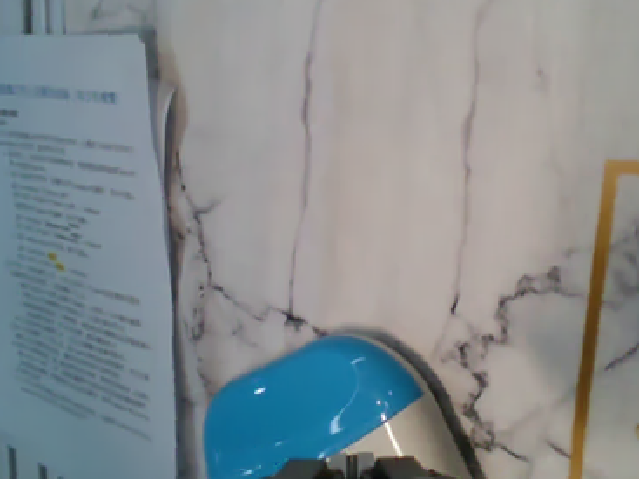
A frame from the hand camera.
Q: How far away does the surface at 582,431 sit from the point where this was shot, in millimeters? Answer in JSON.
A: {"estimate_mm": 319}
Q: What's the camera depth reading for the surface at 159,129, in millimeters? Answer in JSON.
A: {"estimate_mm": 431}
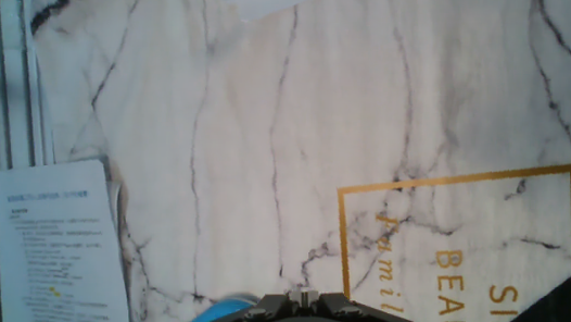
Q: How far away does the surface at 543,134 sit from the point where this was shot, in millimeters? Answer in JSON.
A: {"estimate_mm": 281}
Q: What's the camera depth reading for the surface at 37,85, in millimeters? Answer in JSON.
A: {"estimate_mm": 539}
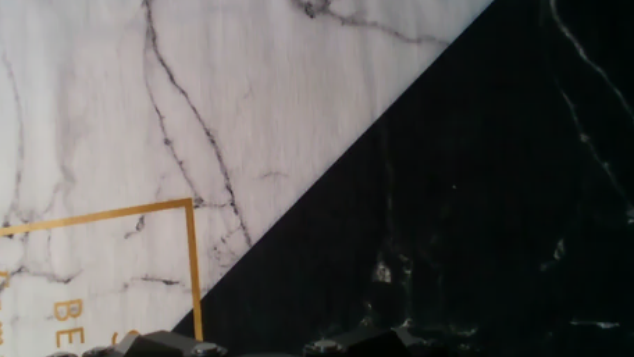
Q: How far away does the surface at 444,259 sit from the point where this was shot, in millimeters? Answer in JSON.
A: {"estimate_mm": 432}
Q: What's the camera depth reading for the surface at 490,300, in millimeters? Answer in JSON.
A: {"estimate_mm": 435}
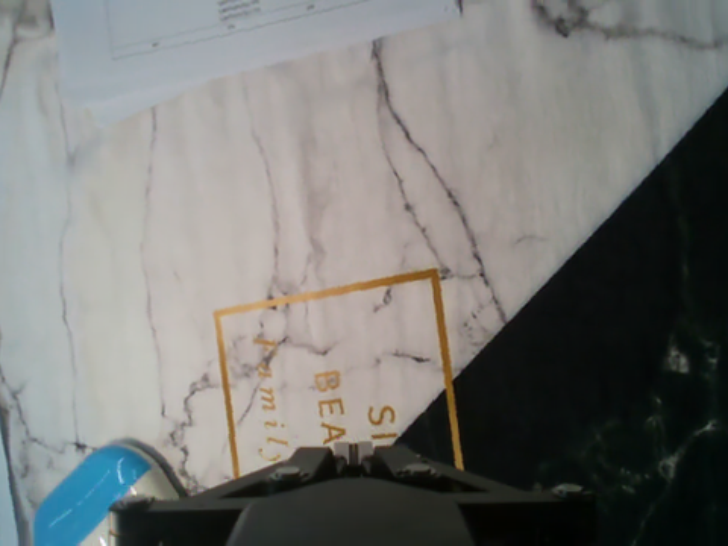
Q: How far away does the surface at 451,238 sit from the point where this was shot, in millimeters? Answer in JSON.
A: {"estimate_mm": 410}
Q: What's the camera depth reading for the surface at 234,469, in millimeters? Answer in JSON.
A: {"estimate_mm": 496}
